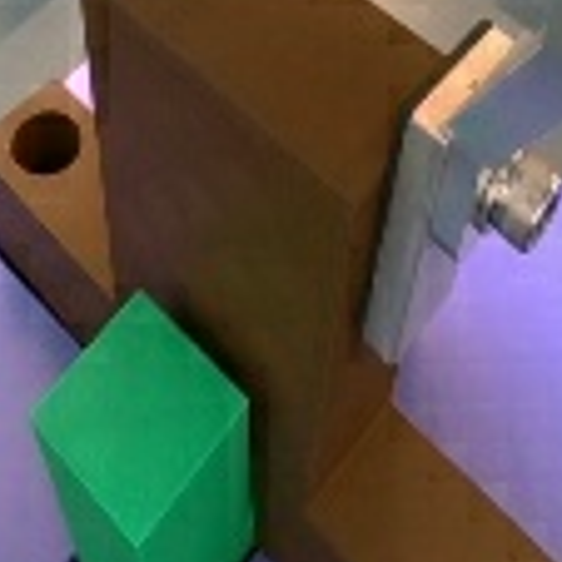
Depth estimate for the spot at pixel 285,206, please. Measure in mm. 132
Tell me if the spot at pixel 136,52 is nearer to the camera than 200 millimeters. Yes.
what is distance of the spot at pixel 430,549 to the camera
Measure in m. 0.179
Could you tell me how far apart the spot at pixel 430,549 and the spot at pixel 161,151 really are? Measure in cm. 9.0
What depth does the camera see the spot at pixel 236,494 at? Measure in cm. 17.2
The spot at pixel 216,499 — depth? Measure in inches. 6.2
